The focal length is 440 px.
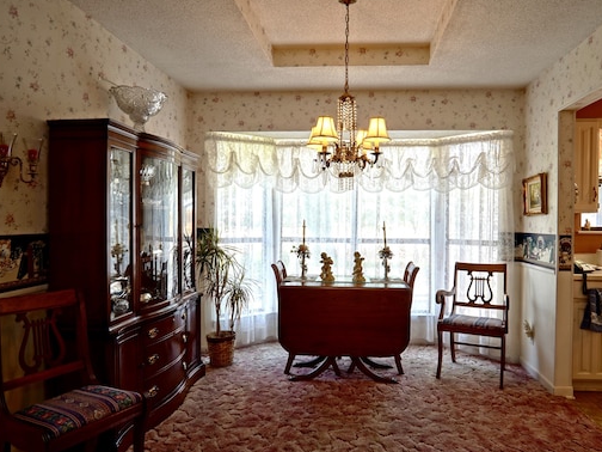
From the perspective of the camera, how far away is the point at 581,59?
111 inches

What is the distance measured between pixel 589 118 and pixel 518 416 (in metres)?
2.38

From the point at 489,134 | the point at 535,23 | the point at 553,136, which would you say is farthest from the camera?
the point at 489,134

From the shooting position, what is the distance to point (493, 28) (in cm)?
267

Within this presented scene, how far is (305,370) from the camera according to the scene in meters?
3.66

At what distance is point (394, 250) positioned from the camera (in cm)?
448

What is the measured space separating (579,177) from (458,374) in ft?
6.18

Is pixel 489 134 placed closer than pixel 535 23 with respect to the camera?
No

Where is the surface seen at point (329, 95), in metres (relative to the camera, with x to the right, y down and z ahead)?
(0.27, -1.23, 4.10)

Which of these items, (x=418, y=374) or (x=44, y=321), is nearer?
(x=44, y=321)

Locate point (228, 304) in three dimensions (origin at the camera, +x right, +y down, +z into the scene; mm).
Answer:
(-692, 757, 4284)

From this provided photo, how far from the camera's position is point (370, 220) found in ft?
14.9

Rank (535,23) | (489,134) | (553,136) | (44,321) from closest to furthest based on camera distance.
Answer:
(44,321)
(535,23)
(553,136)
(489,134)

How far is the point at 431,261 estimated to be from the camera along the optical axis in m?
4.41

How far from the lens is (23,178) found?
223 centimetres

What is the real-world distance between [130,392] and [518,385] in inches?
110

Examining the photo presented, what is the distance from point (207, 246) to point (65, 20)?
6.23ft

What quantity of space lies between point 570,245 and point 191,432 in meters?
2.86

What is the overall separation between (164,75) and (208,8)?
4.27ft

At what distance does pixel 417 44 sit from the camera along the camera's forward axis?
3.35 m

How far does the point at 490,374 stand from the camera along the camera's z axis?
351 cm

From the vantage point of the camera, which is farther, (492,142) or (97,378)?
(492,142)

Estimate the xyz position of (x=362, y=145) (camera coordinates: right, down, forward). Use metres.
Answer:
(0.42, -0.54, 2.93)
